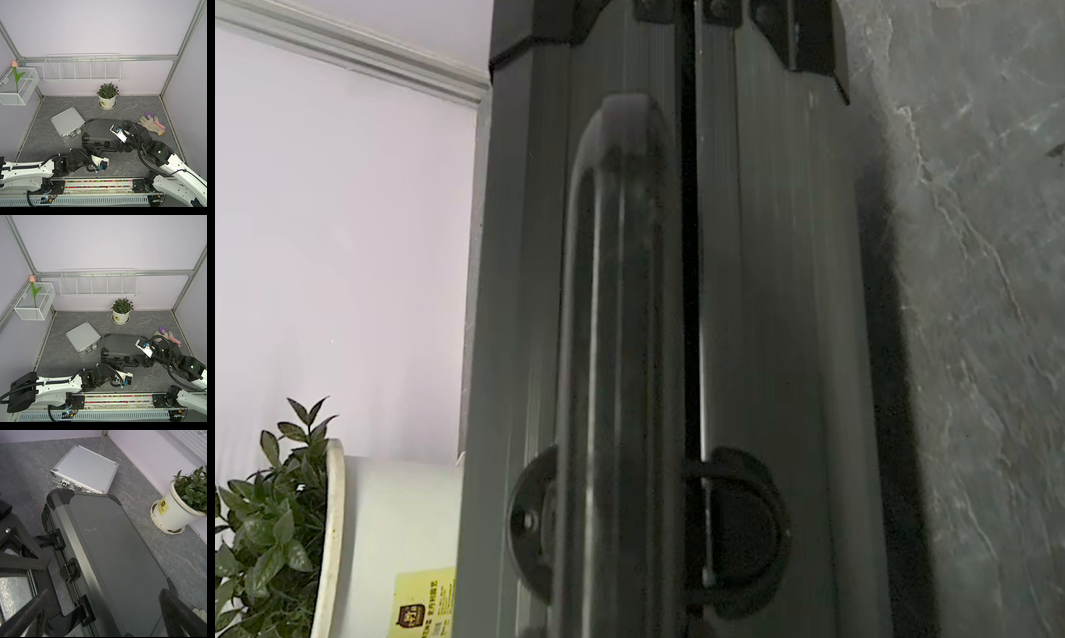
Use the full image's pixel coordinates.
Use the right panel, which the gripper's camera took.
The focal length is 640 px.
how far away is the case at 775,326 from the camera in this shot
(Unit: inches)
6.9 inches or so.
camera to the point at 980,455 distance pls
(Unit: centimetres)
Around 21.8 centimetres.
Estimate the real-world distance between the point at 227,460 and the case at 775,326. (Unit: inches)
About 24.4 inches, straight-line.
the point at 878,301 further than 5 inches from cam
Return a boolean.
true
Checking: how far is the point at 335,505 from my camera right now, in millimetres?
It's 440 millimetres away.
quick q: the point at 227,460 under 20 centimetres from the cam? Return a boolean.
false
